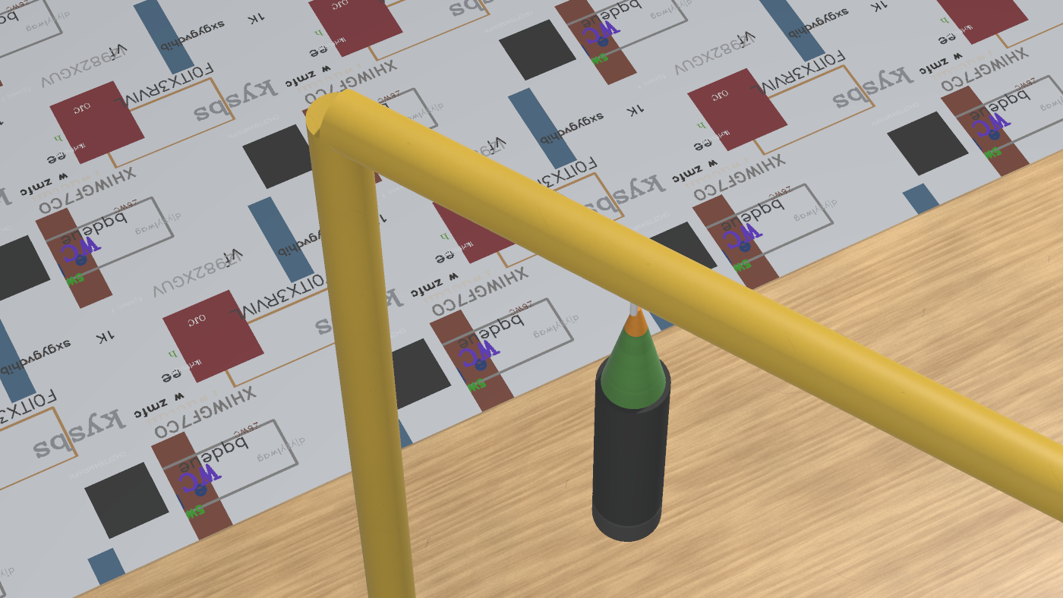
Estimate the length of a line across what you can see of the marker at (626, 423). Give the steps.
Physical size ≈ 1.5 cm
Opposite edges: (594, 422), (667, 425)
Size in the image = √((667 − 594)² + (425 − 422)²) = 73 px
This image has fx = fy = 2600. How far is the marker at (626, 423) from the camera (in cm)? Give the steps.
Distance = focal length × physical size ÷ size in the image = 2600 × 1.5 ÷ 73 = 53.4 cm
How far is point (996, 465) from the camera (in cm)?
47.5
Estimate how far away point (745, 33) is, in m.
2.182
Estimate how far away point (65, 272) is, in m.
2.055
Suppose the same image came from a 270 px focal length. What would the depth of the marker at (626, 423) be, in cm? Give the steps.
Distance = focal length × physical size ÷ size in the image = 270 × 1.5 ÷ 73 = 5.5 cm
